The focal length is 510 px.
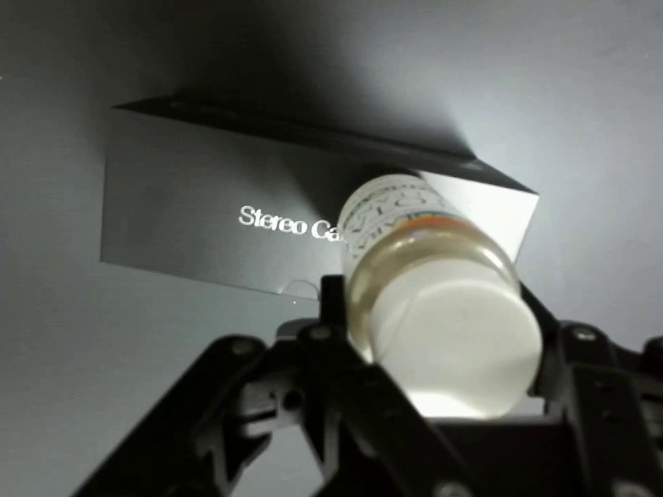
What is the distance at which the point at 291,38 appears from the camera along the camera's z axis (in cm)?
30.4

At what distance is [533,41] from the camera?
0.308 m

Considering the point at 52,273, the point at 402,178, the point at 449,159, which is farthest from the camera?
the point at 52,273

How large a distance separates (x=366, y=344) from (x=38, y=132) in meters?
0.281

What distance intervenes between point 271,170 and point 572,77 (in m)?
0.209

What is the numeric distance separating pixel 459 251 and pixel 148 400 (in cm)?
33.1

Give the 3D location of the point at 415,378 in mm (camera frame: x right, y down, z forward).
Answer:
(22, 34, 134)

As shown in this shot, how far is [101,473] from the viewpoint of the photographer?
0.264 feet

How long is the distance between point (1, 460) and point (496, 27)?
493 mm

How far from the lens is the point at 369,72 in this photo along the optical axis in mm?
312

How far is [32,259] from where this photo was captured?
35.2 cm

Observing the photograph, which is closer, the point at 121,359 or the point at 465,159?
the point at 465,159

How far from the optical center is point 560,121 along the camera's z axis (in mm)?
325

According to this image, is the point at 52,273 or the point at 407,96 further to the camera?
the point at 52,273

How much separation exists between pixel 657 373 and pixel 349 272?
8.6cm

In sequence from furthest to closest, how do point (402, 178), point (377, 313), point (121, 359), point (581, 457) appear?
point (121, 359), point (402, 178), point (377, 313), point (581, 457)

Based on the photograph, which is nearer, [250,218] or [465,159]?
[250,218]

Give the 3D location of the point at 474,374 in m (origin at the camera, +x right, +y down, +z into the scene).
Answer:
(0.038, 0.033, 0.133)

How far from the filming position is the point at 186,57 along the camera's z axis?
30.6 cm

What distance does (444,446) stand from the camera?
0.078 meters

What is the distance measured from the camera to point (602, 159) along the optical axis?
1.097ft

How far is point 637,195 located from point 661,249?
47mm

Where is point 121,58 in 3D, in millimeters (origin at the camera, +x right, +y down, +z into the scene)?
(-126, -115, 306)
